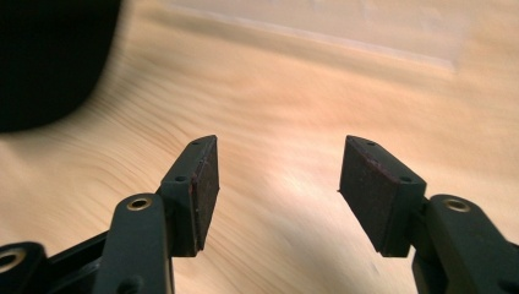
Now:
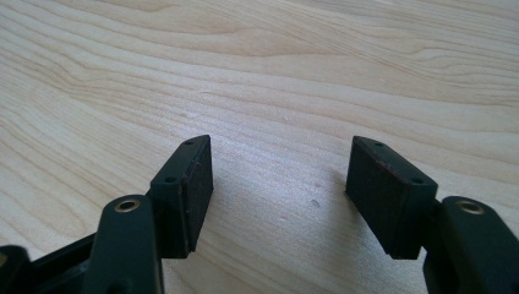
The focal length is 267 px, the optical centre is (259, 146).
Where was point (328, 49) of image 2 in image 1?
[390, 125]
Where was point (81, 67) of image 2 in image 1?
[189, 137]
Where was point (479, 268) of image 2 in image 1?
on the gripper
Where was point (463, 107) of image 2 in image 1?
out of view
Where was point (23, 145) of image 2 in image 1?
hidden
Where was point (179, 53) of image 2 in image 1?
[261, 126]
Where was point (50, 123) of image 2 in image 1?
hidden
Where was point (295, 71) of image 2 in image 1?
hidden
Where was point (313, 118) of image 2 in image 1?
hidden
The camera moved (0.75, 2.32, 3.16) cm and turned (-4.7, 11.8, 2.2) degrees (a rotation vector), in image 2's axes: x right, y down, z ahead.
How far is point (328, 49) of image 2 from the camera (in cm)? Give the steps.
Match in image 1: (390, 125)
Lens distortion: small
Without the rotation = (390, 125) rotated by (4.7, -11.8, -2.2) degrees = (327, 101)
Disparity in y = 101 - 49 = 52 px
Pixels from centre = 101 - 146 = -45 px
Depth = (focal length * move down - pixels from centre * move ahead) / disparity = (267 * 2.32 - (-45) * 3.16) / 52 = (619.44 - (-142.2)) / 52 = 761.64 / 52 = 14.6 cm
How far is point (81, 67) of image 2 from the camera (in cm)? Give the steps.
Match in image 1: (189, 137)
Lens distortion: small
Without the rotation = (189, 137) rotated by (4.7, -11.8, -2.2) degrees = (124, 117)
Disparity in y = 117 - 67 = 50 px
Pixels from centre = 117 - 146 = -29 px
Depth = (focal length * move down - pixels from centre * move ahead) / disparity = (267 * 2.32 - (-29) * 3.16) / 50 = (619.44 - (-91.64)) / 50 = 711.08 / 50 = 14.2 cm
